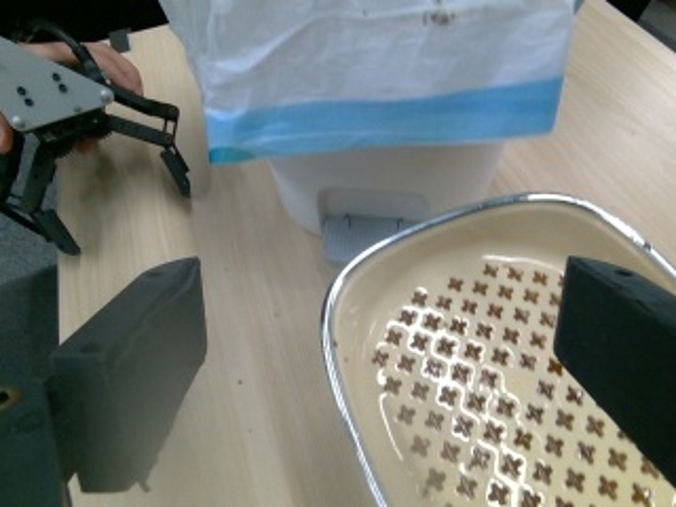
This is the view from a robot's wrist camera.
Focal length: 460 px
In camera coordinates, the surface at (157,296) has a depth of 80 mm.
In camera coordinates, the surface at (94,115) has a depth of 330 mm.
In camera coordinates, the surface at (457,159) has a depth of 260 mm.
